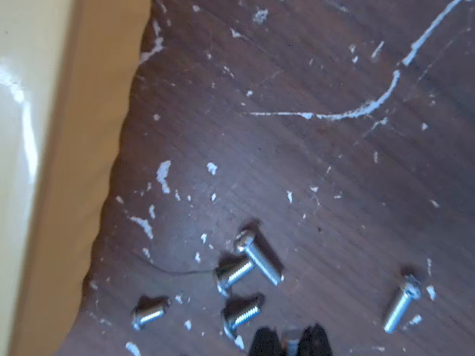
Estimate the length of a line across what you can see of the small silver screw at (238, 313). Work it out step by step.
Physical size ~ 1.9 cm
Edge pixels: (223, 328), (258, 294)
Apparent size = sqrt((258 - 223)**2 + (328 - 294)**2) = 49 px
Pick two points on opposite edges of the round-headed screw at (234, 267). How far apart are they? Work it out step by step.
Physical size ~ 1.6 cm
Edge pixels: (217, 288), (245, 256)
Apparent size = sqrt((245 - 217)**2 + (288 - 256)**2) = 43 px
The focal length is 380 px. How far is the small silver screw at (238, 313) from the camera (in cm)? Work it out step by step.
Depth = focal length * physical size / apparent size = 380 * 1.9 / 49 = 14.7 cm
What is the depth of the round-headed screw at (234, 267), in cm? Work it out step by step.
Depth = focal length * physical size / apparent size = 380 * 1.6 / 43 = 14.1 cm
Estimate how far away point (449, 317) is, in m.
0.15
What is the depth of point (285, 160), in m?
0.14
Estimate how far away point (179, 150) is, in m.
0.14
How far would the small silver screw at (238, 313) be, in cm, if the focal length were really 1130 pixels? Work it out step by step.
Depth = focal length * physical size / apparent size = 1130 * 1.9 / 49 = 43.8 cm
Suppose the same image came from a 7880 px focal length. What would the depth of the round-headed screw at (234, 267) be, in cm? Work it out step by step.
Depth = focal length * physical size / apparent size = 7880 * 1.6 / 43 = 293.2 cm
